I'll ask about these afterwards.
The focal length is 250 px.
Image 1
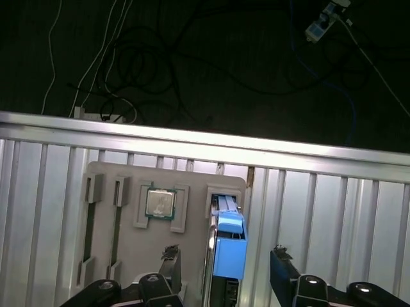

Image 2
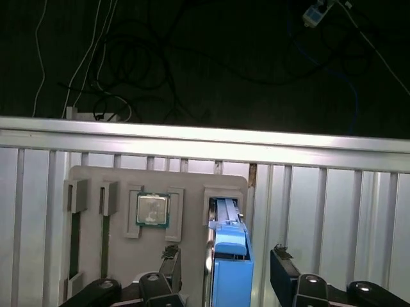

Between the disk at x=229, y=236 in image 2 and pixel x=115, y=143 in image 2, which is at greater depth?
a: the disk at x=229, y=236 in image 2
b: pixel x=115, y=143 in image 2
b
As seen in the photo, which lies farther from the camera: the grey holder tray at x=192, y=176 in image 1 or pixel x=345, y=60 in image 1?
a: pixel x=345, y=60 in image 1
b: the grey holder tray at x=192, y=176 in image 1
a
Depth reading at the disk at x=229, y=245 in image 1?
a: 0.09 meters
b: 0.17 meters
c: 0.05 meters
b
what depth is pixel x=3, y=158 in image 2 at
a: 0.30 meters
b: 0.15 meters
a
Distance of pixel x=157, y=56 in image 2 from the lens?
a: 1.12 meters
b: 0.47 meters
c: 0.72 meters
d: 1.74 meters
a
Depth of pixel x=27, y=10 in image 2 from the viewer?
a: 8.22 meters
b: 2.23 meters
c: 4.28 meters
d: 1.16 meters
d
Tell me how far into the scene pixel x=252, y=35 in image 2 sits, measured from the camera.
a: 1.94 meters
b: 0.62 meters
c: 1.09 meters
c
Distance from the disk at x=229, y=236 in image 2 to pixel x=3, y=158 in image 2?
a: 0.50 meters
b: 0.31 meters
b
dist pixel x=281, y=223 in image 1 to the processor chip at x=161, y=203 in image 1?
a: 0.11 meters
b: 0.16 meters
b
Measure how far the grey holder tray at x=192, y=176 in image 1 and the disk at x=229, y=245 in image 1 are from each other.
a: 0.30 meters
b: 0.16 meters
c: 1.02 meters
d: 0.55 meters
b
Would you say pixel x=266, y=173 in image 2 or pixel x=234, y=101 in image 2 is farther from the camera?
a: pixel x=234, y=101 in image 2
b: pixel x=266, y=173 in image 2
a
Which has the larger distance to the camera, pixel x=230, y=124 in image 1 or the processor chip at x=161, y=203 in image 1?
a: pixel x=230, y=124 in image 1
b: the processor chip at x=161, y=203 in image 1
a
